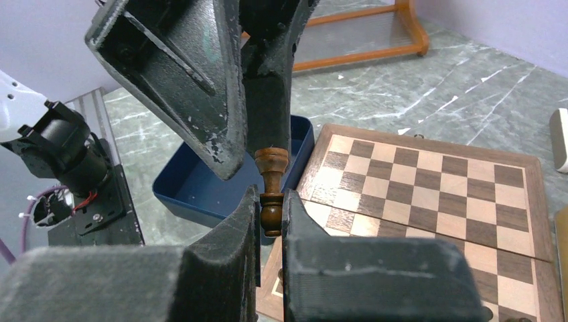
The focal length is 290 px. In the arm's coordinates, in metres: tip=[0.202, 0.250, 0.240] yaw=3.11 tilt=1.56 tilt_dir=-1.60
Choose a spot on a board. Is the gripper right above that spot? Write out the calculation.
Board: pixel (389, 184)
Where the gripper would land: (278, 196)
Offset right in the image ≈ 0.109 m
Offset up in the image ≈ 0.137 m
Image right, in the arm's axes = (cos(yaw), sin(yaw)) = (cos(3.11), sin(3.11)) = (-1.000, 0.032)
Image up, in the arm's axes = (-sin(yaw), cos(yaw)) = (-0.032, -1.000)
Move = offset right × image right + offset up × image up = 0.109 × (-1.000, 0.032) + 0.137 × (-0.032, -1.000) = (-0.113, -0.134) m
New position = tip + move = (0.202, 0.250) + (-0.113, -0.134) = (0.089, 0.116) m
Distance to move = √((-0.113)² + (-0.134)²) = 0.175 m
Lined up (within 0.02 m)? 0.175 ≥ 0.02, so no
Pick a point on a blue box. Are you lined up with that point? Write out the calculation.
Blue box: pixel (201, 198)
Where the gripper would land: (278, 196)
Offset right in the image ≈ -0.161 m
Offset up in the image ≈ 0.155 m
Image right, in the arm's axes = (cos(yaw), sin(yaw)) = (cos(3.11), sin(3.11)) = (-1.000, 0.032)
Image up, in the arm's axes = (-sin(yaw), cos(yaw)) = (-0.032, -1.000)
Move = offset right × image right + offset up × image up = -0.161 × (-1.000, 0.032) + 0.155 × (-0.032, -1.000) = (0.156, -0.160) m
New position = tip + move = (0.202, 0.250) + (0.156, -0.160) = (0.358, 0.090) m
Distance to move = √(0.156² + (-0.160)²) = 0.223 m
Lined up (within 0.02 m)? 0.223 ≥ 0.02, so no
